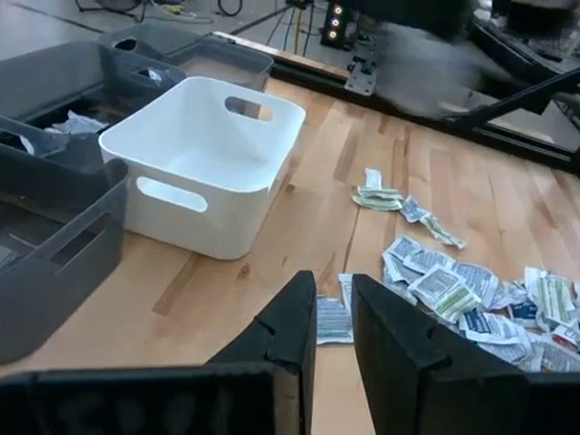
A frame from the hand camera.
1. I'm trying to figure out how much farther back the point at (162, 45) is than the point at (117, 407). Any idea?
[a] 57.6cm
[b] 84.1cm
[a] 57.6cm
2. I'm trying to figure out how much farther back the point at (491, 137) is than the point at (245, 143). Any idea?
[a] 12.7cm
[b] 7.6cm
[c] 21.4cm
[c] 21.4cm
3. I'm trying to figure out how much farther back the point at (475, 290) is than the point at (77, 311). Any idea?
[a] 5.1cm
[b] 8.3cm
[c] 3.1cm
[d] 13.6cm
[b] 8.3cm
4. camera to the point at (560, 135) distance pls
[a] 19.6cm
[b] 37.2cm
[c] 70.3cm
[c] 70.3cm
